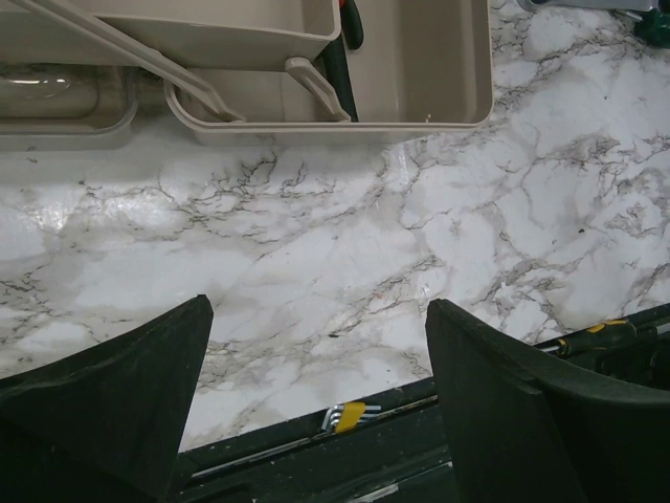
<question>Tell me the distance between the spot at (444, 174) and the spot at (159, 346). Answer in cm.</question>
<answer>It's about 34.8 centimeters.</answer>
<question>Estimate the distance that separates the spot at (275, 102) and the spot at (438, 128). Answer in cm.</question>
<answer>The distance is about 14.4 centimeters.</answer>
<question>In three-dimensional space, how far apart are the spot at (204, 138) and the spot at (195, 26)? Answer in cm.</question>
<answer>Around 16.5 centimeters.</answer>
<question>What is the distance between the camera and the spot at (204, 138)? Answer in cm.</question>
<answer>It's about 32.6 centimeters away.</answer>
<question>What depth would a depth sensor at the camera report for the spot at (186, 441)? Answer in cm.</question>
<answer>Maybe 32.8 centimeters.</answer>
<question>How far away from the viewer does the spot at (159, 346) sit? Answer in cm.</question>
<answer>Maybe 10.6 centimeters.</answer>
